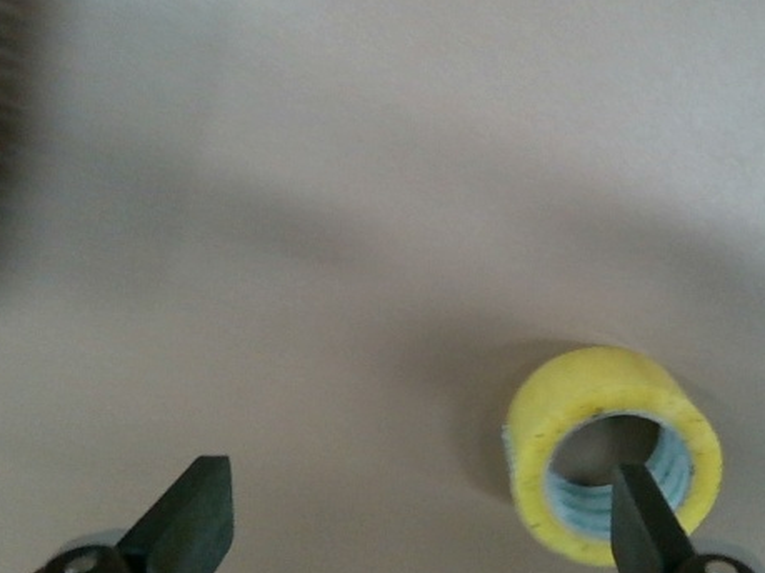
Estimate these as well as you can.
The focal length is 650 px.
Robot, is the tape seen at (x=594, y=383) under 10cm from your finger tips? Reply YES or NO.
NO
